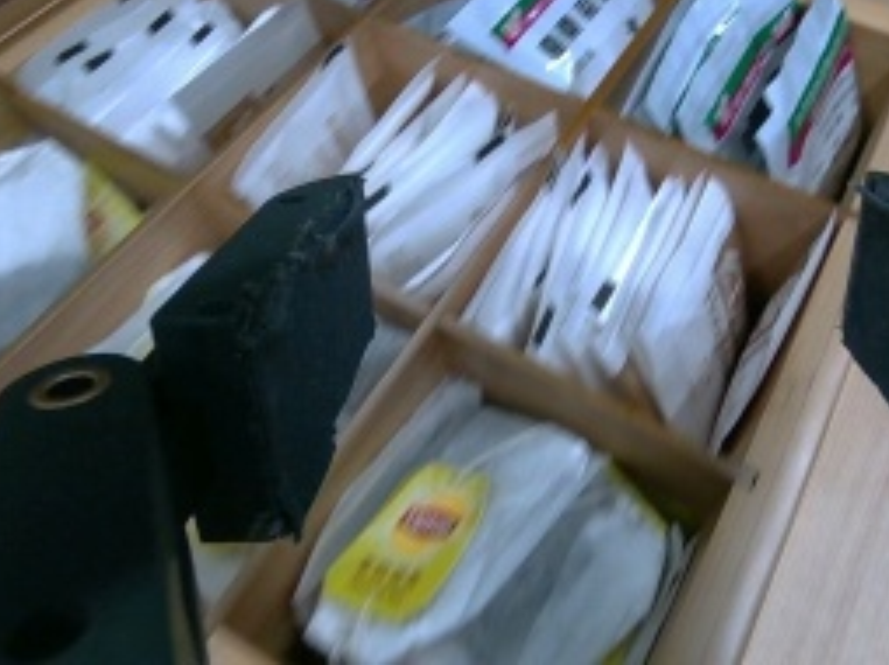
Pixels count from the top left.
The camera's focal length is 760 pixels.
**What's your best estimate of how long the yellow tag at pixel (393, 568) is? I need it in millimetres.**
32

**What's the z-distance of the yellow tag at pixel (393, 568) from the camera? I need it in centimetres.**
13.7

